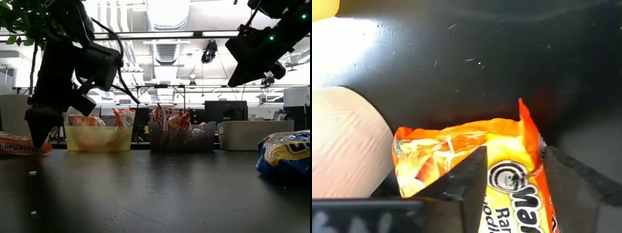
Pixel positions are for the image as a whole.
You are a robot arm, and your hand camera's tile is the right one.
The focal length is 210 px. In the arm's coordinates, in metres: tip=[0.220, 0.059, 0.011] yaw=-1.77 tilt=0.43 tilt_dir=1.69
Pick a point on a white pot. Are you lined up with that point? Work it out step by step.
White pot: pixel (334, 146)
Going straight down, the gripper lands at: (516, 154)
Gap right in the image ~ -0.129 m
Gap up in the image ~ -0.017 m (measured in the arm's xy plane; from this camera angle, the point appears above the landing spot)
Image right, in the arm's axes = (cos(yaw), sin(yaw)) = (cos(-1.77), sin(-1.77)) = (-0.198, -0.980)
Image up, in the arm's axes = (-sin(yaw), cos(yaw)) = (0.980, -0.198)
Move = gap right * image right + gap up * image up = -0.129 * (-0.198, -0.980) + (-0.017) * (0.980, -0.198) = (0.009, 0.130) m
Target = tip + move = (0.220, 0.059) + (0.009, 0.130) = (0.229, 0.189) m
Distance to move = sqrt(0.009**2 + 0.130**2) = 0.130 m
Lined up (within 0.02 m)? 0.130 >= 0.02, so no
